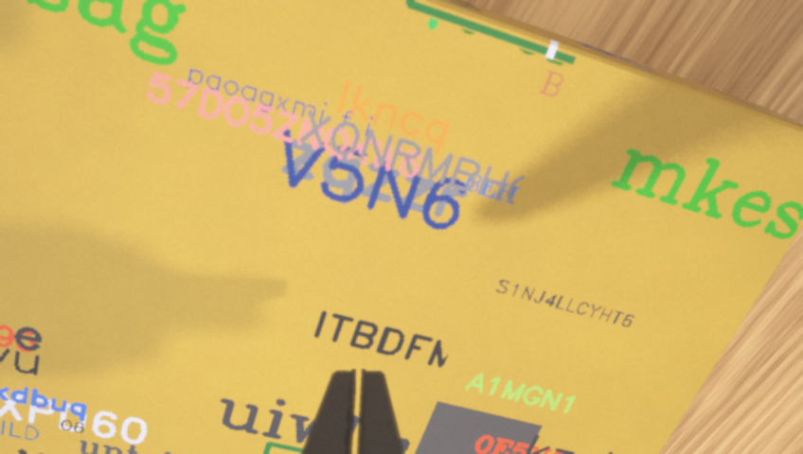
What forward distance along the gripper's pointing direction separates the fingertips from the box at (365,227)? Give it in millimetres. Just the number. Answer: 37
What lateral correction lines the TCP up with the surface at (580,260)? Give it in millimetres. Just the number. Use signs: + is right. Answer: 50
What horizontal-and-vertical displacement aligns the gripper with the box at (365,227)? Give it in millimetres. Just the number. Count right and up as positive. Answer: [1, 14]
How far left or right, up or down, and forward or back must the fingertips move to reach the surface at (177,135)? Give it in millimetres. Just the number. Positive means right and up and forward. Answer: [-37, 35, 35]
How much do the fingers need to go left or right to get in line with the surface at (787,112)? Give it in millimetres. Just the number. Positive means right. Answer: 115
Forward distance along the gripper's pointing direction, fingertips to the surface at (580,260)? Give it in millimetres. Just the number. Answer: 39
